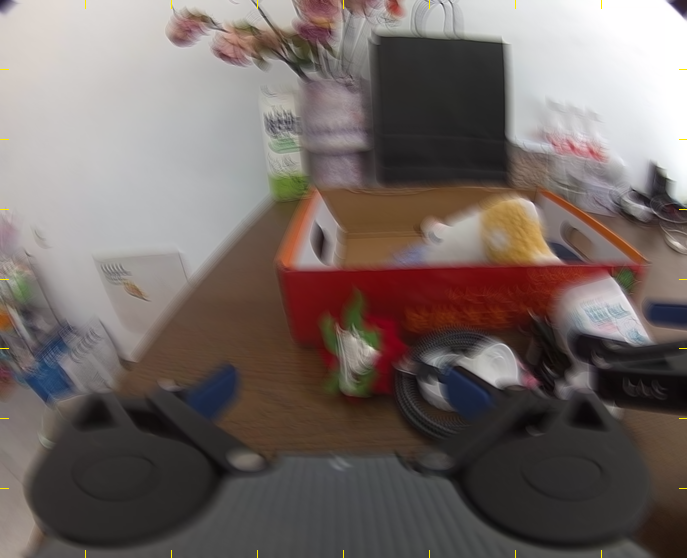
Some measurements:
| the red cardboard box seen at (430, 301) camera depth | 22.4 centimeters |
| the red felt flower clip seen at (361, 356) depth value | 20.0 centimeters |
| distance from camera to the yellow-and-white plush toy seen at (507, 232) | 23.4 centimeters |
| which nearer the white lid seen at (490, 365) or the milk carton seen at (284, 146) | The white lid |
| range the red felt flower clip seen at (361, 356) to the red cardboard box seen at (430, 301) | 6.6 centimeters |
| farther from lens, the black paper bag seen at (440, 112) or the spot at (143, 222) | The spot at (143, 222) |
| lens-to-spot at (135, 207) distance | 80.8 centimeters |
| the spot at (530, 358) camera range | 20.2 centimeters |
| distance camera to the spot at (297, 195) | 65.1 centimeters |
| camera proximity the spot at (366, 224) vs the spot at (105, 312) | The spot at (366, 224) |
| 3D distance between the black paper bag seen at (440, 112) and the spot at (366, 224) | 29.3 centimeters |
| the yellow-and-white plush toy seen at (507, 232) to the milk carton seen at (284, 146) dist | 50.0 centimeters |
